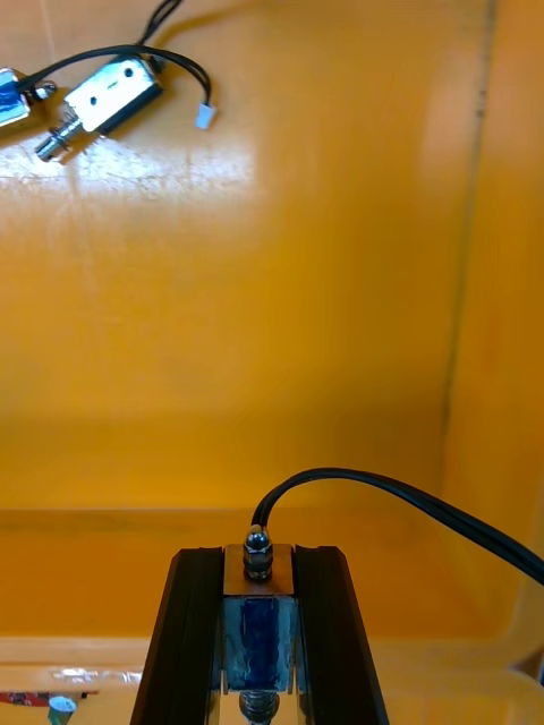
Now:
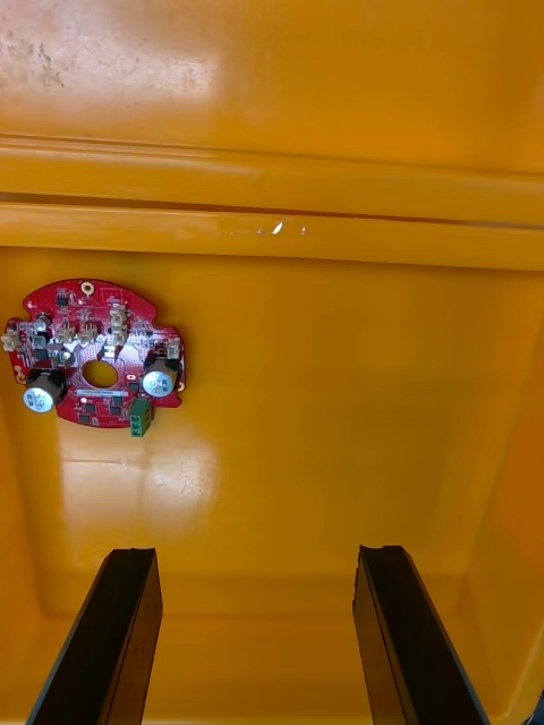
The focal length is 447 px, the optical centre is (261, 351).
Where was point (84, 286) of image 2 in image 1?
out of view
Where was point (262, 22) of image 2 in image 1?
[105, 421]
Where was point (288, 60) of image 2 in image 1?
[135, 445]
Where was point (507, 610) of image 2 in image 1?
out of view
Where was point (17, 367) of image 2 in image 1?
out of view
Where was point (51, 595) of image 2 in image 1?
out of view
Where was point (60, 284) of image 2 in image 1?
out of view
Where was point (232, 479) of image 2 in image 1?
out of view
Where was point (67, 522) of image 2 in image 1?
out of view
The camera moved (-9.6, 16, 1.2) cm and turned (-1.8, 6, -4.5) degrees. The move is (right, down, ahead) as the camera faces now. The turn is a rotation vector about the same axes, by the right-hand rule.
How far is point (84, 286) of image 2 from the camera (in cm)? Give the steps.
Match in image 1: out of view, so can't triangulate
Depth ≈ 21.2 cm
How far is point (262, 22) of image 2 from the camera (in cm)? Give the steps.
Match in image 1: (105, 421)
Lens distortion: too large to triangulate
Depth ≈ 18.7 cm
